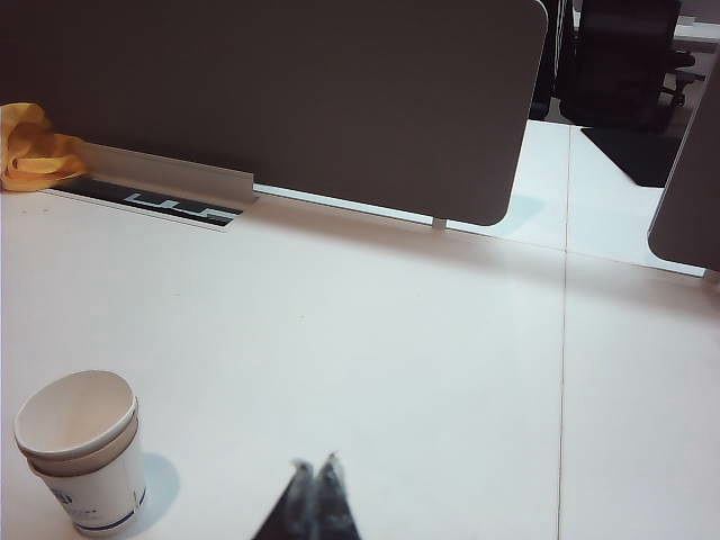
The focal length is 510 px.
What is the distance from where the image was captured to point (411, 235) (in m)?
0.816

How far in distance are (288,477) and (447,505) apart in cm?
13.5

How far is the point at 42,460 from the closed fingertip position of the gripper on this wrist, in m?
0.316

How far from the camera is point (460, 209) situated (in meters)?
0.805

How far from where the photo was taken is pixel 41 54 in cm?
90.3

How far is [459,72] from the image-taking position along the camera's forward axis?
2.292 ft

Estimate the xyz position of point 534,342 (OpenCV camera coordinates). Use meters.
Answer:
(0.199, 0.088, 0.606)

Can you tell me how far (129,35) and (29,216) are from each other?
33.1 cm

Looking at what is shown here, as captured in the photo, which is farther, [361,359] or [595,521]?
[361,359]

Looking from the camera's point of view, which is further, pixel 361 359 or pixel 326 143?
pixel 326 143

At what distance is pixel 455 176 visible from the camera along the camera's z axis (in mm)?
779

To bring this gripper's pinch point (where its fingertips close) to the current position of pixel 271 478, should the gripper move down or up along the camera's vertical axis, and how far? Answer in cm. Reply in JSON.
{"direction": "down", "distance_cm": 14.2}

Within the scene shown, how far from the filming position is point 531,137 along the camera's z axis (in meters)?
1.262

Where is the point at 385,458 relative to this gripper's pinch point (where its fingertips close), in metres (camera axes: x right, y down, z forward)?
(0.026, 0.133, 0.364)

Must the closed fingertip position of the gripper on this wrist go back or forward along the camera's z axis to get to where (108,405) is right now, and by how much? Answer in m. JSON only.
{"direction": "forward", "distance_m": 0.265}

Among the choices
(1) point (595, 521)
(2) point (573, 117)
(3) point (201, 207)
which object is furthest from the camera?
(2) point (573, 117)

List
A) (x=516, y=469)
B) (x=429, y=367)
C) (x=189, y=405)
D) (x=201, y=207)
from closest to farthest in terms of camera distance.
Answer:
(x=516, y=469)
(x=189, y=405)
(x=429, y=367)
(x=201, y=207)

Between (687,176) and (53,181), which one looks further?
(53,181)

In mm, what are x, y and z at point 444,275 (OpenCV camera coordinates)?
(111, 9, 721)

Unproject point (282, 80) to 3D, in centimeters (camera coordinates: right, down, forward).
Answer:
(-12.8, -28.8, 78.6)

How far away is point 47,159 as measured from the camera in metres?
0.906

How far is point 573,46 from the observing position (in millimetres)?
2730

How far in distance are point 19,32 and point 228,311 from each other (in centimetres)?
69.3

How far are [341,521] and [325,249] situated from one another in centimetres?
69.3

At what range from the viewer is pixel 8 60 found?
36.72 inches

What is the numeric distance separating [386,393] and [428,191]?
15.10 inches

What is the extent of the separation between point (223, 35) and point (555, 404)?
69.0cm
